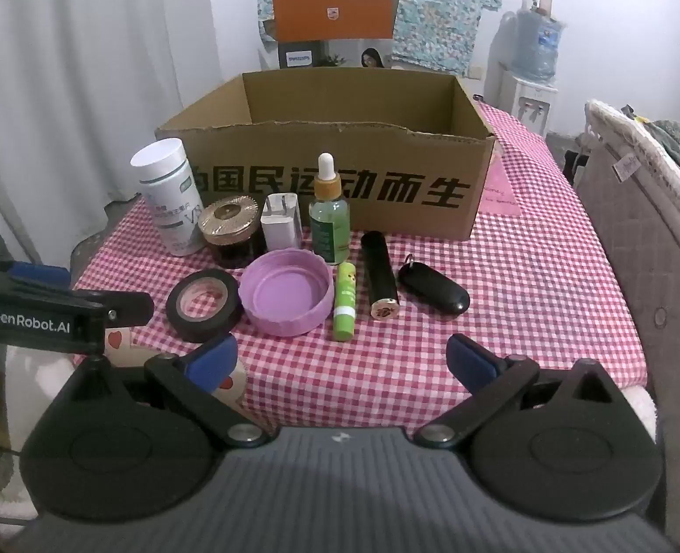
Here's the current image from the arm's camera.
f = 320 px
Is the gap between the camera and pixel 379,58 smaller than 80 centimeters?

Nope

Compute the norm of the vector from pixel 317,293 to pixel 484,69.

191.4 centimeters

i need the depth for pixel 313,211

25.5 centimeters

